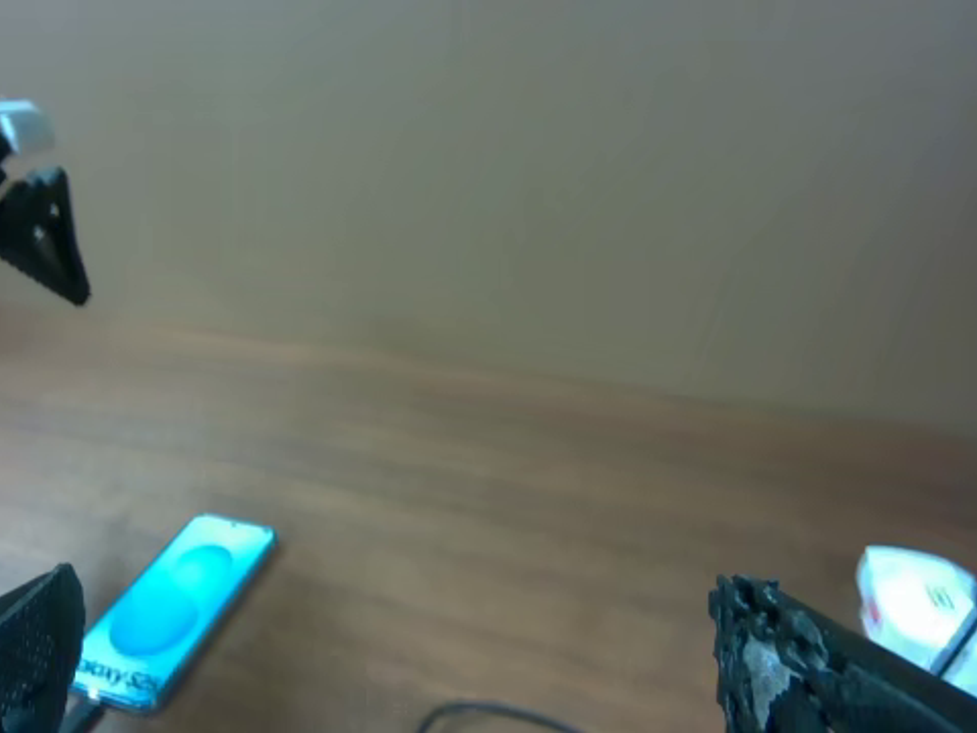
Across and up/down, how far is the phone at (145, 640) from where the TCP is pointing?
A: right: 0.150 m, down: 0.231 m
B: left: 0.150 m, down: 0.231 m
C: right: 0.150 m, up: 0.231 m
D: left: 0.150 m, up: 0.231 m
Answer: B
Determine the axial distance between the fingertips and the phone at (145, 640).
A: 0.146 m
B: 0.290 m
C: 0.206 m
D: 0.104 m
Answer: C
